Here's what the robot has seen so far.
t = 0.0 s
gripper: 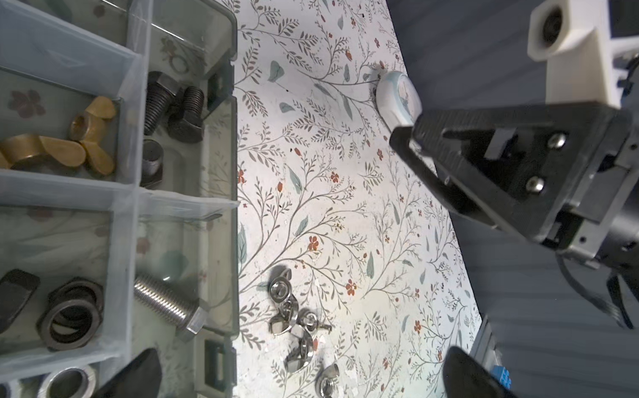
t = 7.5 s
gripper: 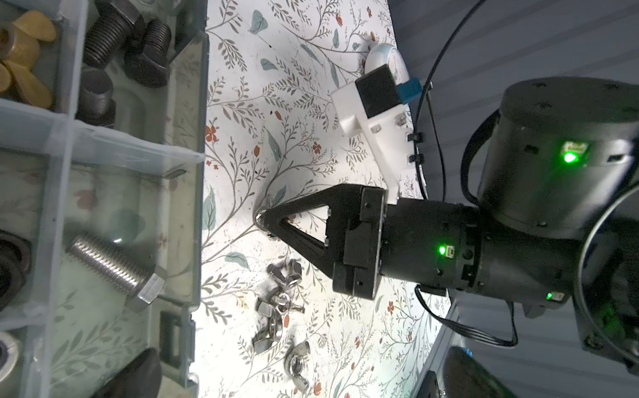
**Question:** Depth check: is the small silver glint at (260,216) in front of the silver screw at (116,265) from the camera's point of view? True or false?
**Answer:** False.

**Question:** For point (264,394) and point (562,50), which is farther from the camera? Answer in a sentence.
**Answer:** For point (264,394) versus point (562,50), the deeper object is point (562,50).

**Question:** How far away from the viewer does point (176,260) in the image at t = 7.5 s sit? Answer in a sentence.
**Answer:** In camera coordinates, point (176,260) in the image at t = 7.5 s has a depth of 6.7 inches.

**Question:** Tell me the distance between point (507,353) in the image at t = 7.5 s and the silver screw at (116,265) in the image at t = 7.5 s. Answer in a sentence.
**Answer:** Measured in 3D, the distance from point (507,353) in the image at t = 7.5 s to the silver screw at (116,265) in the image at t = 7.5 s is 30.2 inches.

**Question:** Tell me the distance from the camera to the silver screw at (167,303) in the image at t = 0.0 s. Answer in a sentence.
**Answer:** The silver screw at (167,303) in the image at t = 0.0 s sits 6.9 inches from the camera.

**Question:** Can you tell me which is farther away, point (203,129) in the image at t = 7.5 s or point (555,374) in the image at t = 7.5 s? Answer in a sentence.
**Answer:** Between point (203,129) in the image at t = 7.5 s and point (555,374) in the image at t = 7.5 s, the one lying at greater depth is point (555,374) in the image at t = 7.5 s.

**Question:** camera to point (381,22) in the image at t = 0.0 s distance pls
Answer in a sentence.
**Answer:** Along the camera's viewing axis, point (381,22) in the image at t = 0.0 s is 22.0 inches out.

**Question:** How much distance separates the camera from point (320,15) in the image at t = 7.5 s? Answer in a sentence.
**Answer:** Point (320,15) in the image at t = 7.5 s appears at a camera distance of 14.9 inches.

